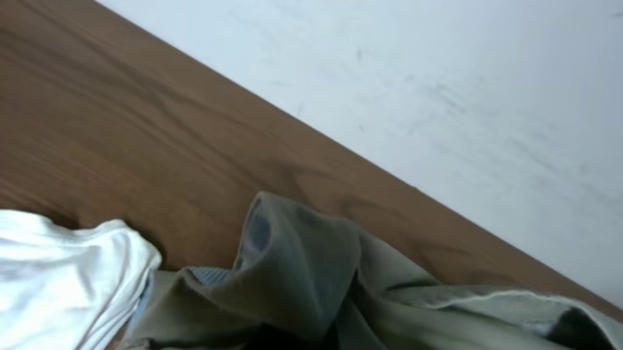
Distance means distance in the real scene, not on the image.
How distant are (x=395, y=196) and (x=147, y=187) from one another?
32.1cm

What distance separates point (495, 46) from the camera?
0.33 metres

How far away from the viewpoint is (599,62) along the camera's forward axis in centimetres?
31.0

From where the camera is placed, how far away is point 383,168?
0.48m

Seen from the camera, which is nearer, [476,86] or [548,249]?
[476,86]

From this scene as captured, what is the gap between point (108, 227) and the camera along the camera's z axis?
0.874ft

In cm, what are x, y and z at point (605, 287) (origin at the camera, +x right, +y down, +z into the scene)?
(45.8, 17.5, 49.1)

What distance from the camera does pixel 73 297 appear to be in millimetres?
220

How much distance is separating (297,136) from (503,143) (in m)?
0.27

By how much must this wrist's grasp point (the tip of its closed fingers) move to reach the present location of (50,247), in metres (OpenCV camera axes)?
(-0.191, 0.019, 0.133)

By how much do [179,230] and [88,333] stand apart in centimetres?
10.8

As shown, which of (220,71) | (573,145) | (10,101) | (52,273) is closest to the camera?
(52,273)

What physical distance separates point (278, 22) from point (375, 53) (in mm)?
125

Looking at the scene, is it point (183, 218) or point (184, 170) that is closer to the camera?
point (183, 218)

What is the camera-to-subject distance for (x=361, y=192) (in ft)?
1.44

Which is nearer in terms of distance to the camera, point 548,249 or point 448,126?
point 448,126

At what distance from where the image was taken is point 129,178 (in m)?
0.32

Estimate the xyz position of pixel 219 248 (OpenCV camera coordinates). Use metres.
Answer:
(-0.093, 0.072, 0.313)

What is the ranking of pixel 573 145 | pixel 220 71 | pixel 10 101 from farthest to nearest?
pixel 220 71
pixel 573 145
pixel 10 101

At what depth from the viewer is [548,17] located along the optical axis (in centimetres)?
30.1

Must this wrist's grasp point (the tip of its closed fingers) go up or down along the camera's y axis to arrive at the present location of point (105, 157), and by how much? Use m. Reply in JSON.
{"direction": "up", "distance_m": 0.052}

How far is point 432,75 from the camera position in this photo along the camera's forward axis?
370 millimetres

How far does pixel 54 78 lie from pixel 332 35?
32.0 cm

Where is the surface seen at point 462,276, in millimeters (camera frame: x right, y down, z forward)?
(200, 135, 420)

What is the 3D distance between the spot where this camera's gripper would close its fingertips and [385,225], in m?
0.34

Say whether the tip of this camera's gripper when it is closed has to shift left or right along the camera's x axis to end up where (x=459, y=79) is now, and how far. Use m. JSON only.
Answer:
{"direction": "right", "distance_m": 0.170}

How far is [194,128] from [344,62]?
20.3 centimetres
